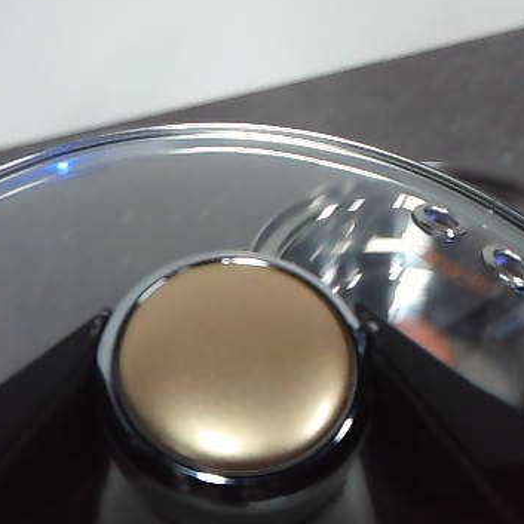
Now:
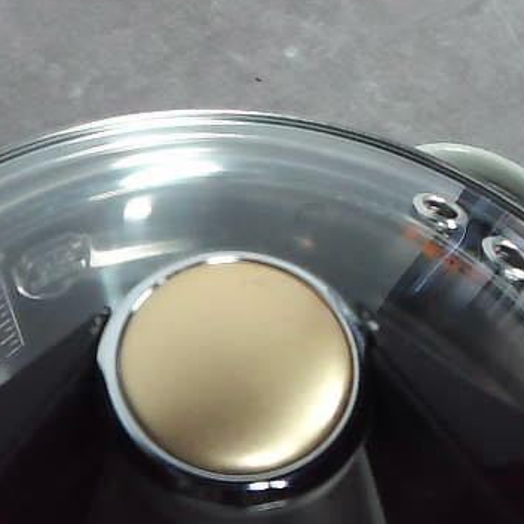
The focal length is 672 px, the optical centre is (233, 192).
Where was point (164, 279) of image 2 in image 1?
moved
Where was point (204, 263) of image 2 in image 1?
moved
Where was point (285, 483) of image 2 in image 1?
moved
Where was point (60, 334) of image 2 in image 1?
moved
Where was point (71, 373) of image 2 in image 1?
on the gripper
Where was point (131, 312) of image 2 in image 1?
moved
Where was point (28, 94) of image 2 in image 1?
hidden
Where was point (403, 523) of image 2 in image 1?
on the gripper
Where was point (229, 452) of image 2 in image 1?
moved
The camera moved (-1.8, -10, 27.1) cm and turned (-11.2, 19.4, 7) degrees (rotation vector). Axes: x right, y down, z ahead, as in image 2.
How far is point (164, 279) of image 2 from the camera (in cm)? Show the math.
In image 1: it moved, so can't triangulate
Estimated depth ≈ 11.1 cm
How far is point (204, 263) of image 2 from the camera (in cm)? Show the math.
In image 1: it moved, so can't triangulate
Estimated depth ≈ 11.4 cm
